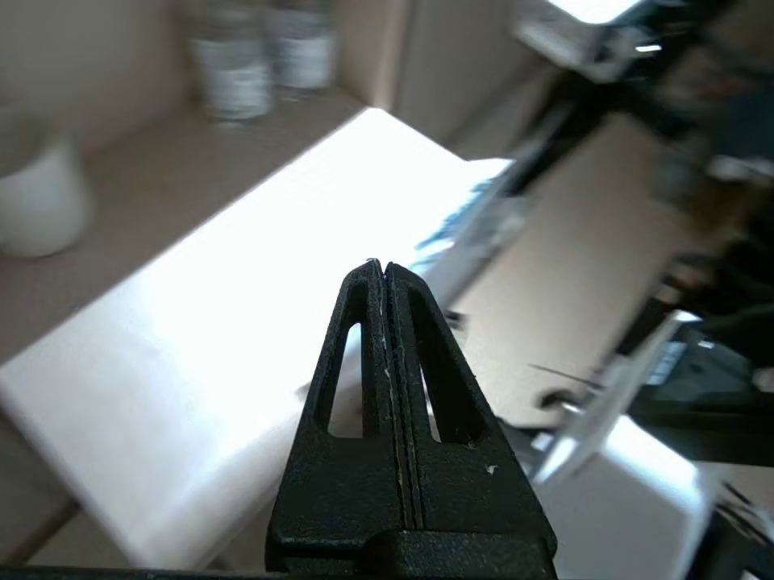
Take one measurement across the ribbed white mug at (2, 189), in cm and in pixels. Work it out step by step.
Real size ≈ 12.5 cm
Edge pixels: (2, 106), (2, 252)
Size in the image = 252 − 106 = 146 px
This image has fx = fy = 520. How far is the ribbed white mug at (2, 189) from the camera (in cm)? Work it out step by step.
Depth = focal length × real size ÷ size in the image = 520 × 12.5 ÷ 146 = 44.5 cm
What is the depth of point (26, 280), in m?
0.445
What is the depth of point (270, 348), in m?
0.428
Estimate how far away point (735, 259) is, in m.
0.581
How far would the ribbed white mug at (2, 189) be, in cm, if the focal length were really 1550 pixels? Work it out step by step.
Depth = focal length × real size ÷ size in the image = 1550 × 12.5 ÷ 146 = 132.7 cm
